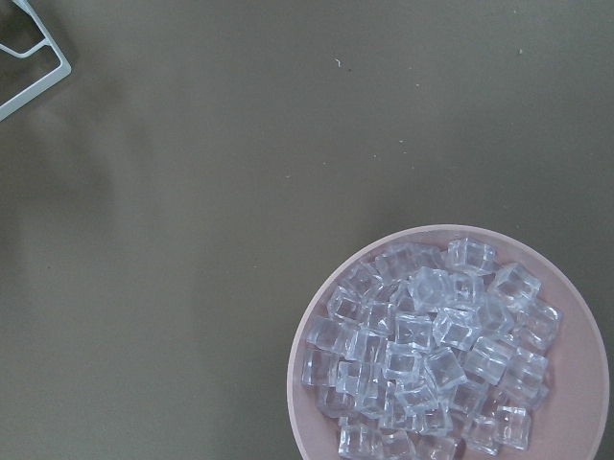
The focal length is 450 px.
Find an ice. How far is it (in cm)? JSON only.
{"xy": [512, 421], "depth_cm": 31.9}
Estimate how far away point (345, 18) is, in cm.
37.7
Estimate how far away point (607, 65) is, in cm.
37.7
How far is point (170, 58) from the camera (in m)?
0.38
